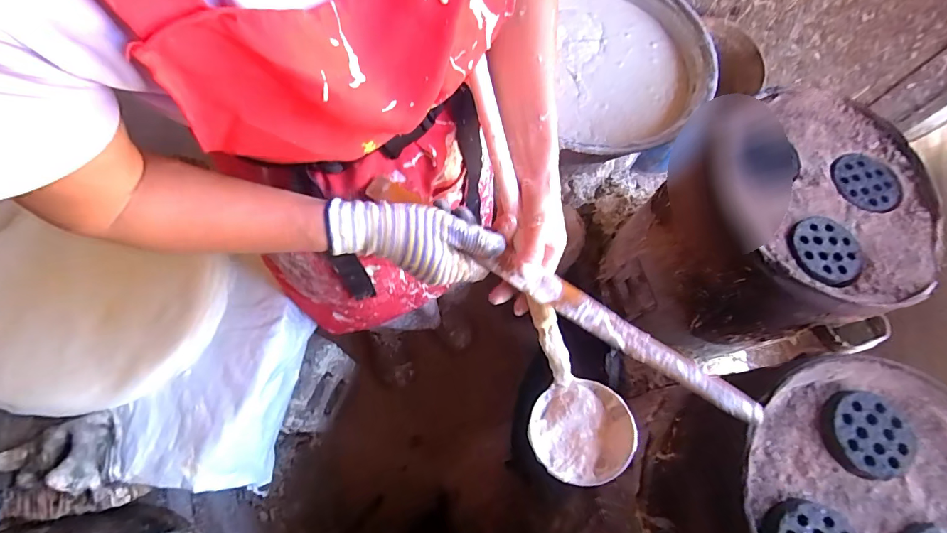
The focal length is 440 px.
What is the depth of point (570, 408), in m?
0.40
